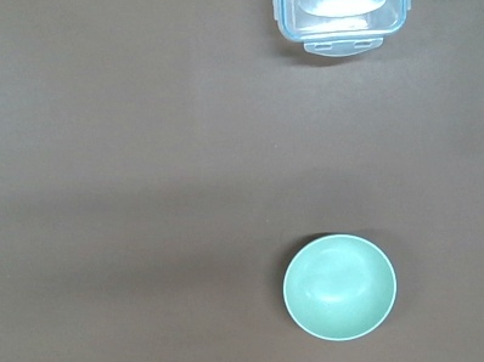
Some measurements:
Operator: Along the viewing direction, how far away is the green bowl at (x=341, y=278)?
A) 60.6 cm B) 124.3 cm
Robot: A
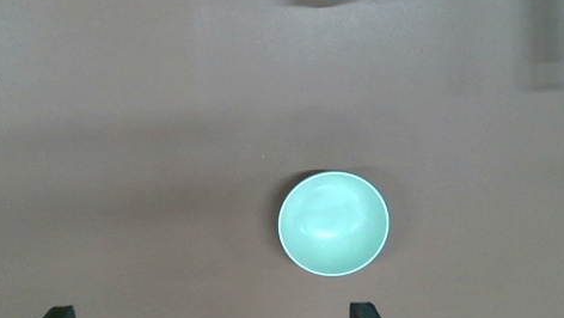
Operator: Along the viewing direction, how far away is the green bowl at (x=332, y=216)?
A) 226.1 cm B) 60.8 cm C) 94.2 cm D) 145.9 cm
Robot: B
